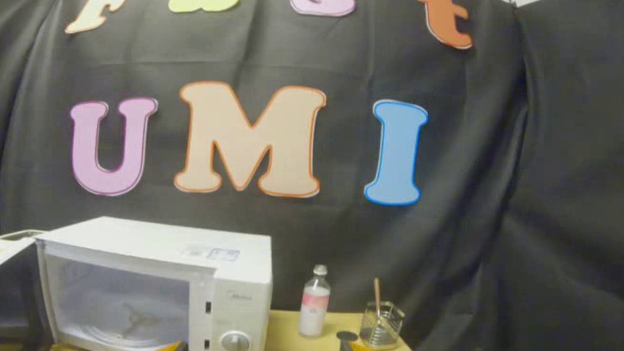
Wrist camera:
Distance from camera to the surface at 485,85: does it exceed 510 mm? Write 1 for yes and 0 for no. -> 1
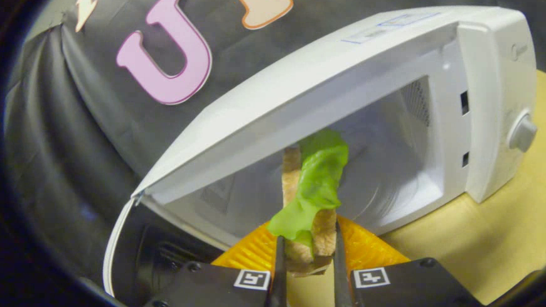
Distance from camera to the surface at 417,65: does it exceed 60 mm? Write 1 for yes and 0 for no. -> 1
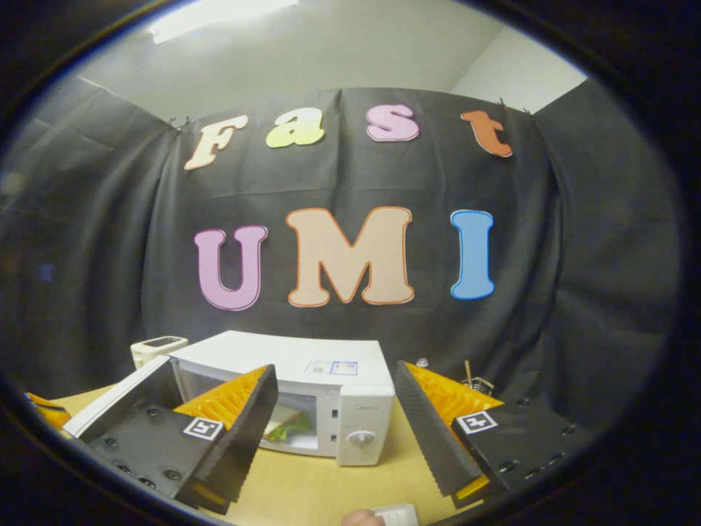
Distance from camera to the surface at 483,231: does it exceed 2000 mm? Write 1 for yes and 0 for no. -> 0
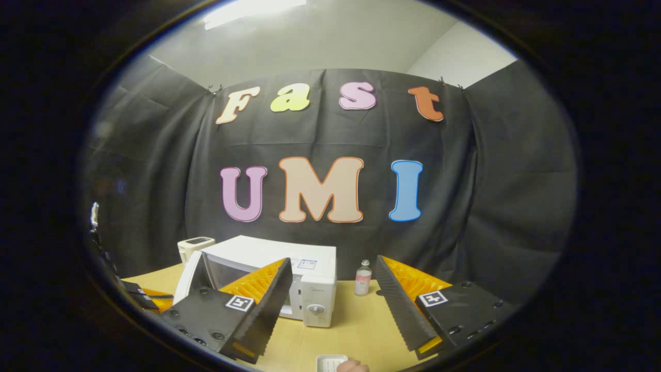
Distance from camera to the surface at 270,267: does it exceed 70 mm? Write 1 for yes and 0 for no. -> 1
